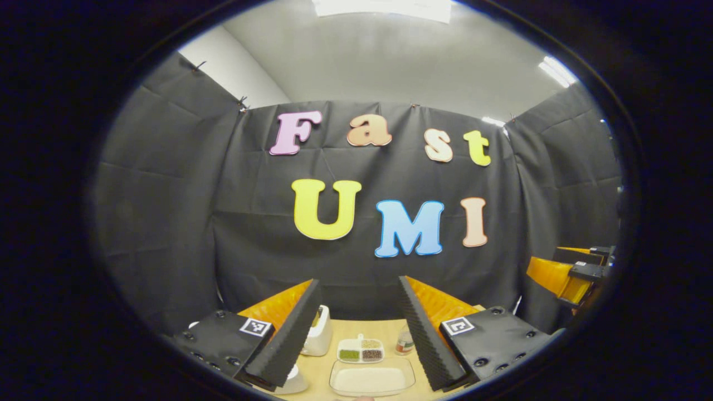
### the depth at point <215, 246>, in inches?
26.5 inches.

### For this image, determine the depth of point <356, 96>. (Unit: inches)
80.6 inches.

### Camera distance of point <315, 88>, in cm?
191.4 centimetres.

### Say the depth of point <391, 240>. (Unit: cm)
71.3 centimetres.

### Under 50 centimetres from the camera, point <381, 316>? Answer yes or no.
No.

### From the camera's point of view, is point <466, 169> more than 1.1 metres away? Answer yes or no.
No.

